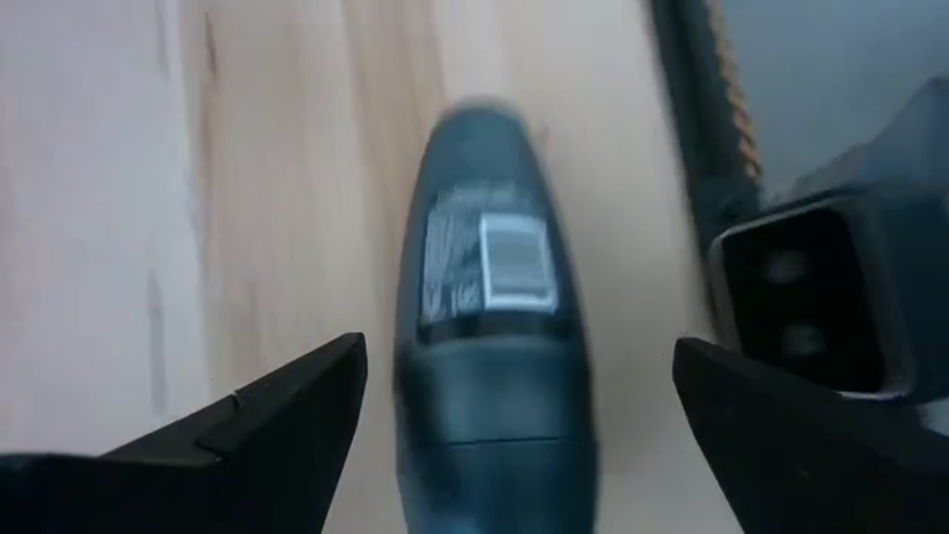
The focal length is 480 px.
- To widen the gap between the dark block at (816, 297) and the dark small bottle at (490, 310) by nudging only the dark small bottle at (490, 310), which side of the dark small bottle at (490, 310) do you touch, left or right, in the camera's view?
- Right.
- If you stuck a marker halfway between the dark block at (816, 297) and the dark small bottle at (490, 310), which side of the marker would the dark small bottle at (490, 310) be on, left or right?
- Left.
